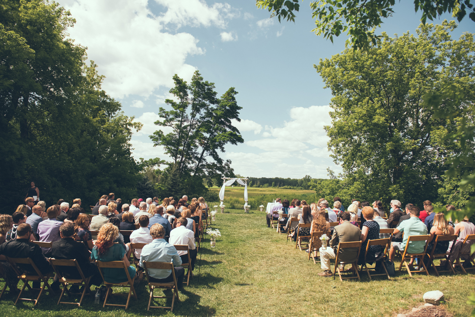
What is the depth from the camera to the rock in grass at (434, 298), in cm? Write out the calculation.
Opposite edges: (422, 297), (444, 297)
Real size across the line of sight ≈ 38.6 cm
Size in pixels = 444 − 422 = 22 px
Focal length ≈ 250 px
Distance from the camera = focal length × real size / size in pixels = 250 × 38.6 / 22 = 438.6 cm
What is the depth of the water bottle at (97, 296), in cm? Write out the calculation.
Opposite edges: (98, 288), (96, 304)
Real size across the line of sight ≈ 30.8 cm
Size in pixels = √((98 − 96)² + (304 − 288)²) = 16 px
Distance from the camera = focal length × real size / size in pixels = 250 × 30.8 / 16 = 481.2 cm
